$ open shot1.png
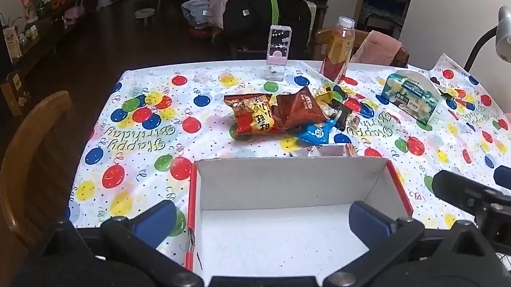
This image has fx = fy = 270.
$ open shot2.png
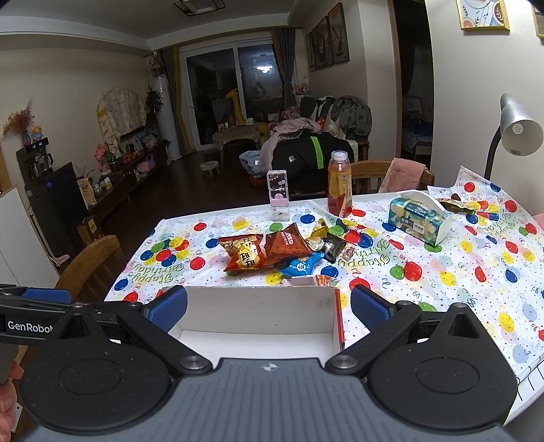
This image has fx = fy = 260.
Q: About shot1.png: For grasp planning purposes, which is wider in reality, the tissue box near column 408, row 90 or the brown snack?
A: tissue box
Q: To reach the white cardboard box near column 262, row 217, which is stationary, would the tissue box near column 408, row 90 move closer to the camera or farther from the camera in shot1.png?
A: closer
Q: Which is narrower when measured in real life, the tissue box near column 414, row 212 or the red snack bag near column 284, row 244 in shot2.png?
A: red snack bag
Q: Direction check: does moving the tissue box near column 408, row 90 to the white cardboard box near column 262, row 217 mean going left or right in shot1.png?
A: left
